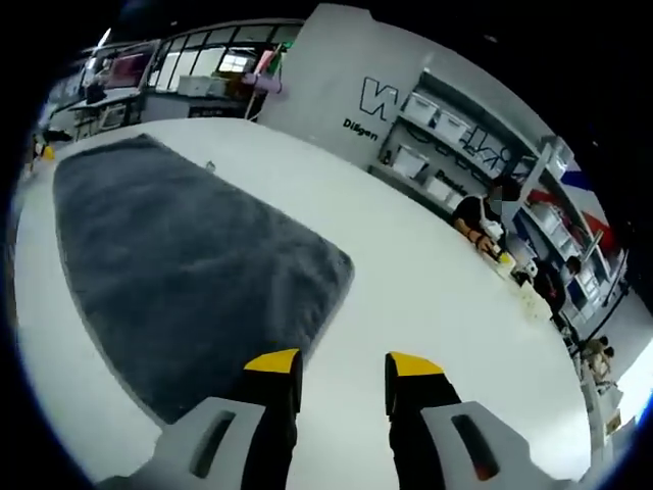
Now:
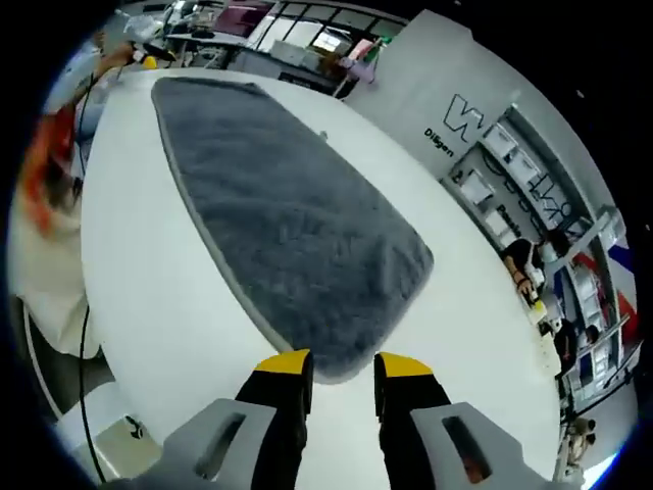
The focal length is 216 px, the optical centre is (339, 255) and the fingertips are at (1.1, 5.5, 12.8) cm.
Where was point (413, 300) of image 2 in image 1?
[332, 319]
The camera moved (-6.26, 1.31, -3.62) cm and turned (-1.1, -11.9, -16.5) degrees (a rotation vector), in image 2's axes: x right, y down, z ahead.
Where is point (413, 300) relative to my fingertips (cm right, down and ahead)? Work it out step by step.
In image 1: (332, 319)
Lens distortion: too large to triangulate
Estimated depth ≈ 28.3 cm
Right of the camera ≈ 10.3 cm
Down from the camera ≈ 6.3 cm
Offset = (right, down, depth) - fingertips = (10.3, 6.3, 28.3) - (1.1, 5.5, 12.8) = (9.2, 0.8, 15.5) cm
Is that point where the fingertips would close? no
